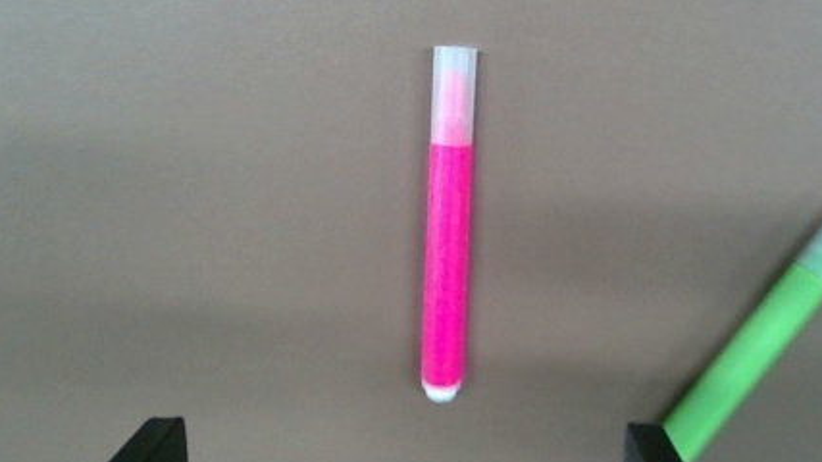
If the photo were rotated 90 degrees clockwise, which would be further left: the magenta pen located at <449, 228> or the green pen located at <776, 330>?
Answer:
the green pen
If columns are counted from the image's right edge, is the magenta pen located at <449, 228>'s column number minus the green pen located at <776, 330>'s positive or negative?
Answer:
positive
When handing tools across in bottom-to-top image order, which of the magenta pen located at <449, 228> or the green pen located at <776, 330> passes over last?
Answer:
the magenta pen
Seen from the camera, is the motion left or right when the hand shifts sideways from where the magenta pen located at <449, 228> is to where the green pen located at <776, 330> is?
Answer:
right
